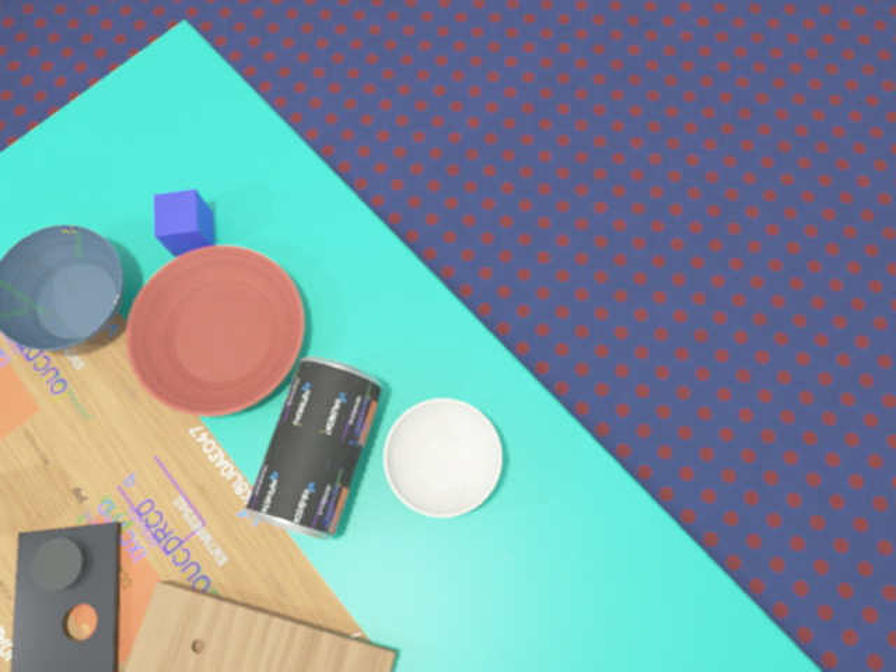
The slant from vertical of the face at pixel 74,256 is 39°.
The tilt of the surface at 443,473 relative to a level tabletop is 0°.
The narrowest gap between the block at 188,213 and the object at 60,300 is 3.2 cm.
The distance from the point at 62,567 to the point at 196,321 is 20.9 cm.
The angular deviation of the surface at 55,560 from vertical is 90°.
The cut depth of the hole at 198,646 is 0.7 cm.
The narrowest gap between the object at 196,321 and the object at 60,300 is 0.9 cm.
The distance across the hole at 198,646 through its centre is 1.0 cm.
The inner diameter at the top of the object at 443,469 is 8.2 cm.
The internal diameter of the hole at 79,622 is 2.5 cm.
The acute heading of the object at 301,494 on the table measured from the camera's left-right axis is 73°.
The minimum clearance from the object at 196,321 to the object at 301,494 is 0.9 cm.
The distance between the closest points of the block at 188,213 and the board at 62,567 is 21.9 cm.
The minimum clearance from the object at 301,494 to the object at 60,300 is 15.3 cm.
